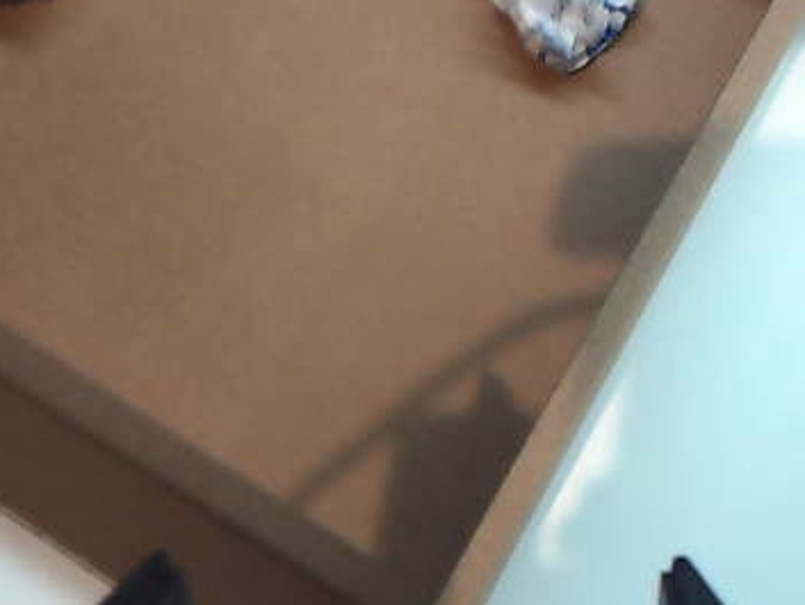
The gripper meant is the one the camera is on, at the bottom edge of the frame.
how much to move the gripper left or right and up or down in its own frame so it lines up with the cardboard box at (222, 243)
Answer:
left 66 mm, then down 56 mm
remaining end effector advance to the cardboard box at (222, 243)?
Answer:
139 mm
